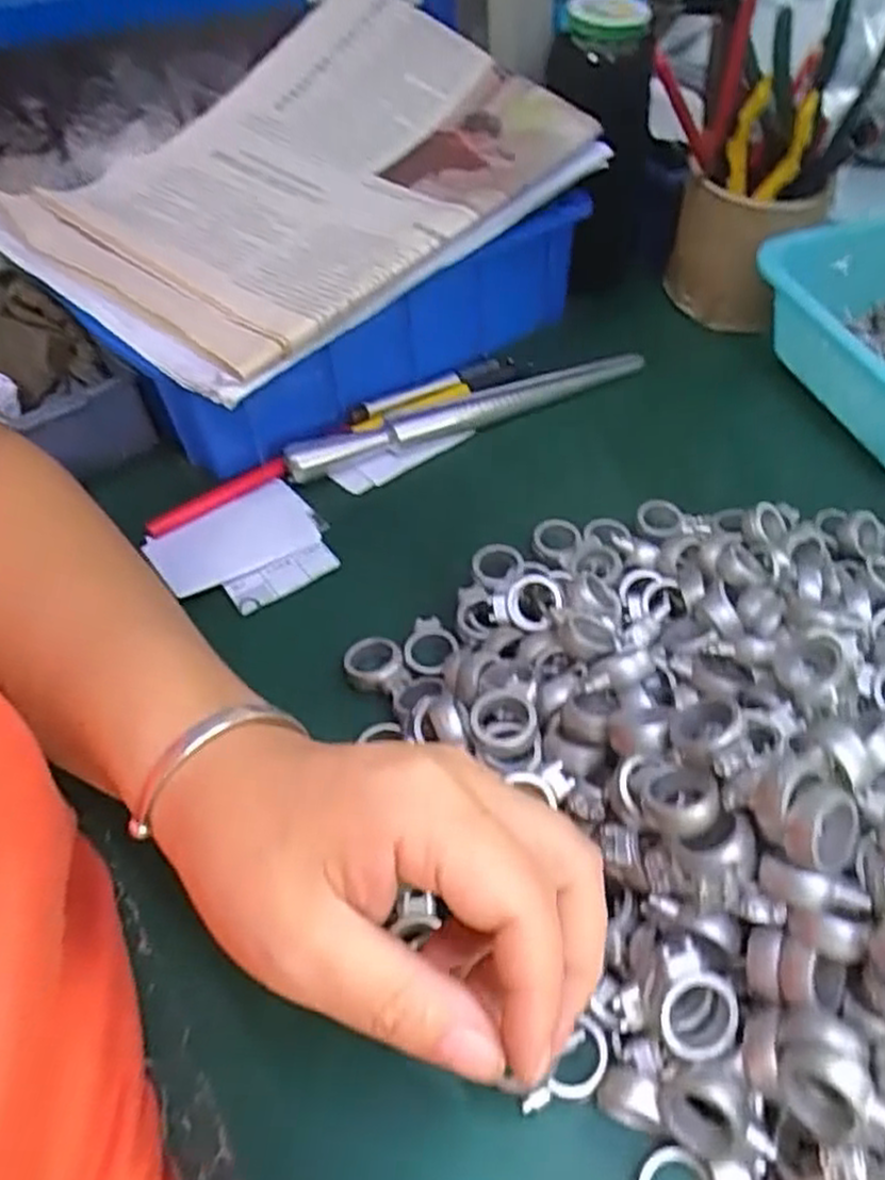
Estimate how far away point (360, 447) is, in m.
0.459
